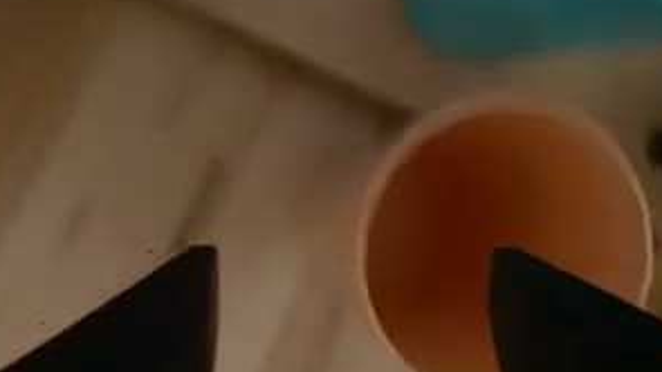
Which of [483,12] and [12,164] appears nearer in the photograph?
[483,12]

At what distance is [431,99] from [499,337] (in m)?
0.175

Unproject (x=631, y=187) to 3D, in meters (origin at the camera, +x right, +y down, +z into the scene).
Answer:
(0.074, 0.000, 0.183)

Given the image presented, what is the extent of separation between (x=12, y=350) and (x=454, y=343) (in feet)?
0.580

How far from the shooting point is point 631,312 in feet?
0.273

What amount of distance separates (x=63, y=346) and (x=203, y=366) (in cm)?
2.6

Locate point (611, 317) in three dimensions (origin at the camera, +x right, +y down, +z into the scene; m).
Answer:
(0.031, 0.014, 0.081)

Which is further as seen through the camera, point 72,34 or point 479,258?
point 72,34

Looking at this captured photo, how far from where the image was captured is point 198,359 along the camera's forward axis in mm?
90

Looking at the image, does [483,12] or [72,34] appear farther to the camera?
[72,34]

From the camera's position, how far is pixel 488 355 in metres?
0.205

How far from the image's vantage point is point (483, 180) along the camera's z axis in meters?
0.232

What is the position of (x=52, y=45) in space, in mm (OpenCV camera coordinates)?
(-111, -56, 284)

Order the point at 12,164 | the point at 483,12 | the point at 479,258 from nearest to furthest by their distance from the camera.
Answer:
1. the point at 483,12
2. the point at 479,258
3. the point at 12,164

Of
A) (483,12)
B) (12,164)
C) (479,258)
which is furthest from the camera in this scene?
(12,164)

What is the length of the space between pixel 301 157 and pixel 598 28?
15.7cm

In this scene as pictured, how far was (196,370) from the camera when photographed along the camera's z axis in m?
0.089

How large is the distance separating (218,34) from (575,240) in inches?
6.54

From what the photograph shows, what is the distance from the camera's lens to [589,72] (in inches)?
11.02

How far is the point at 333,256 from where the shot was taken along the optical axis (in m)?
0.307

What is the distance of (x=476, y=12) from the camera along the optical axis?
208 millimetres

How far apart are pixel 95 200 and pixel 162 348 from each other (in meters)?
0.229

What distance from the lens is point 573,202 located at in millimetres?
203
